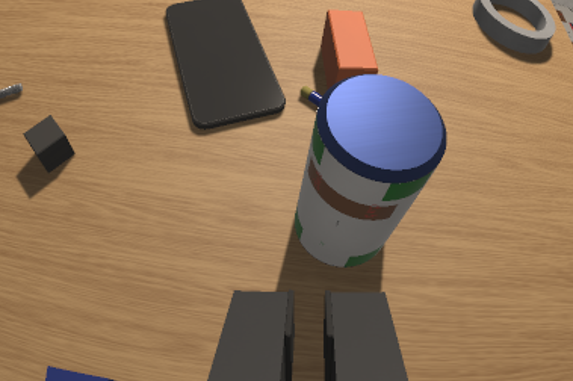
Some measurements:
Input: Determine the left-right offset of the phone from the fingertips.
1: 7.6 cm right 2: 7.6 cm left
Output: 2
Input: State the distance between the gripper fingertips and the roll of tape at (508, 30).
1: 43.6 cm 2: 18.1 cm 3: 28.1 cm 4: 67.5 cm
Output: 1
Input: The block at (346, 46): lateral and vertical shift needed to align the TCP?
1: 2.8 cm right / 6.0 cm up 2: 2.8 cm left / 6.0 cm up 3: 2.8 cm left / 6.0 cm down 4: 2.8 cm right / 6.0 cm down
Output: 1
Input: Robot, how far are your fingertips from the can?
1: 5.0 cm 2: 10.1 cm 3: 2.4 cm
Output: 2
